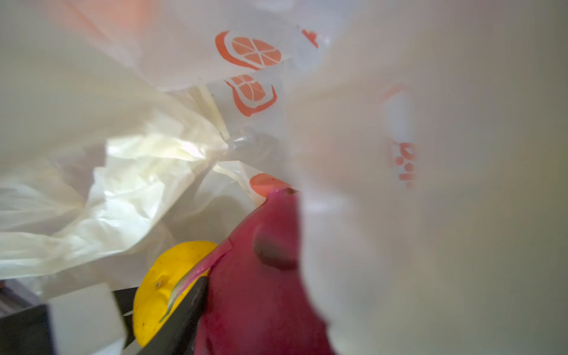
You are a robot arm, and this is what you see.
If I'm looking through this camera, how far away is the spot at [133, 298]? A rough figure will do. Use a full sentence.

Measured from the camera, the spot at [133, 298] is 5 inches away.

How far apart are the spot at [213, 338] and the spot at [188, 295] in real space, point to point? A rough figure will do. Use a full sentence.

Measured point to point, the spot at [213, 338] and the spot at [188, 295] are 1 inch apart.

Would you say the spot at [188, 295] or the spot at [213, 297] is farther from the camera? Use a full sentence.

In this photo, of the spot at [188, 295] and the spot at [213, 297], the more distant one is the spot at [213, 297].

